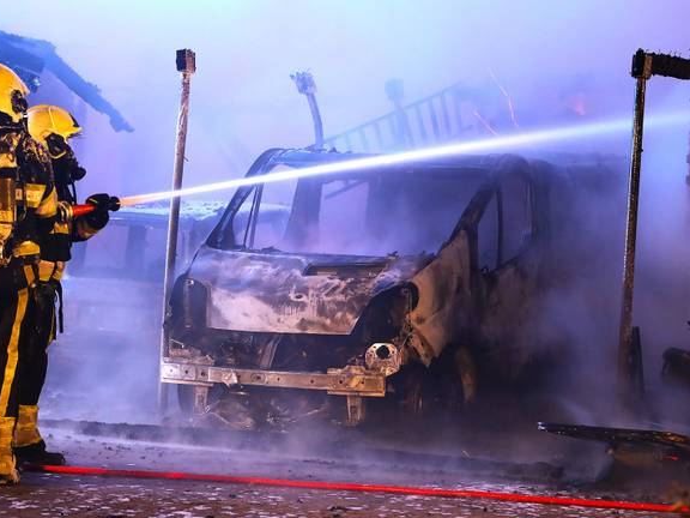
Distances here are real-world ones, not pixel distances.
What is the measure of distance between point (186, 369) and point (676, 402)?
4.08 meters

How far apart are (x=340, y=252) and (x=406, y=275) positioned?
2.71 m

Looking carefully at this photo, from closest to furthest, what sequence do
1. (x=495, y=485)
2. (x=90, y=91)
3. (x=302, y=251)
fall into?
(x=495, y=485), (x=302, y=251), (x=90, y=91)

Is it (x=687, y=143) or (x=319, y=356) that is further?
(x=687, y=143)

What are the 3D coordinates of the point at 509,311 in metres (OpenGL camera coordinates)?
(1.26, -0.40, -18.35)

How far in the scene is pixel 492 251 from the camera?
18.3 metres

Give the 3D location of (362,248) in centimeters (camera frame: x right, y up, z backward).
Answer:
(13, 8, -1839)

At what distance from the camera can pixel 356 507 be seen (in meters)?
10.9

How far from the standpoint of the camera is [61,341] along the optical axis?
1002 inches

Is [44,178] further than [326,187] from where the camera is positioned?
No

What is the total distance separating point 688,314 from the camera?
21801 millimetres

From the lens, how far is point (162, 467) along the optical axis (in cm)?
1364

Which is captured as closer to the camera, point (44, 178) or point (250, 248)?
point (44, 178)

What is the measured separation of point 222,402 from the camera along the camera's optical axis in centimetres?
1657

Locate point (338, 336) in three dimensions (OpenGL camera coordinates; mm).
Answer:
(-45, -522, -16236)

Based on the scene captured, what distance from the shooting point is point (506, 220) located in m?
18.6

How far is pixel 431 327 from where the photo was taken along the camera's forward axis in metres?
16.2

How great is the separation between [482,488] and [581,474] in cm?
166

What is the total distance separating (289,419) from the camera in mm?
16293

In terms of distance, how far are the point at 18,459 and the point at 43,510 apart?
2.51m

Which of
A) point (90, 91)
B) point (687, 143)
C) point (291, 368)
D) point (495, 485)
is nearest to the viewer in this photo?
point (495, 485)

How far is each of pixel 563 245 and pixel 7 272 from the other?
31.2 feet

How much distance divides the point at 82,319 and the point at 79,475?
13.4 meters
